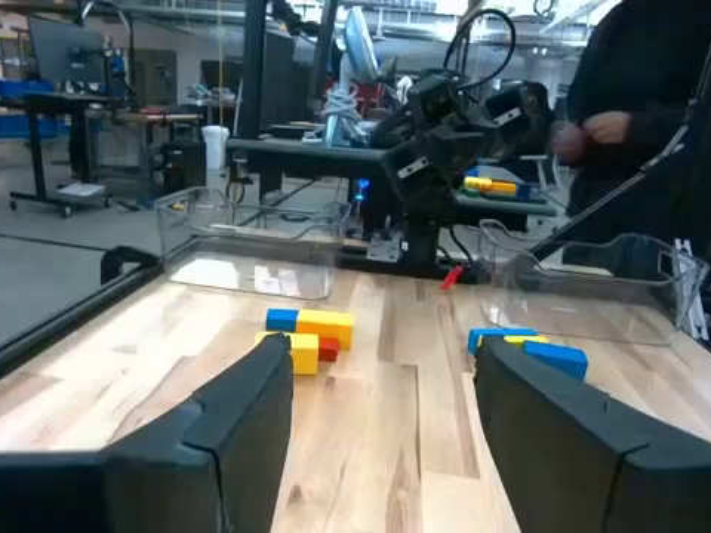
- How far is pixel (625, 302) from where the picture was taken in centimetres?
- From the viewpoint of this photo, pixel (625, 302) is 74 centimeters away.
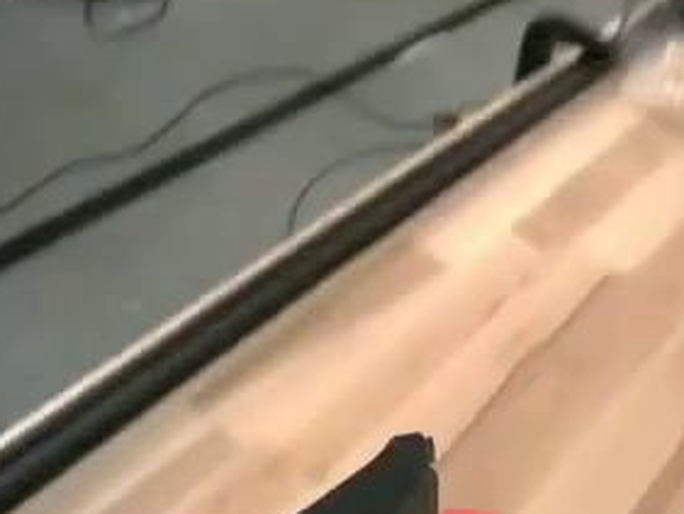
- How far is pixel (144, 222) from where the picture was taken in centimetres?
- From the viewpoint of this photo, pixel (144, 222) is 183 centimeters away.
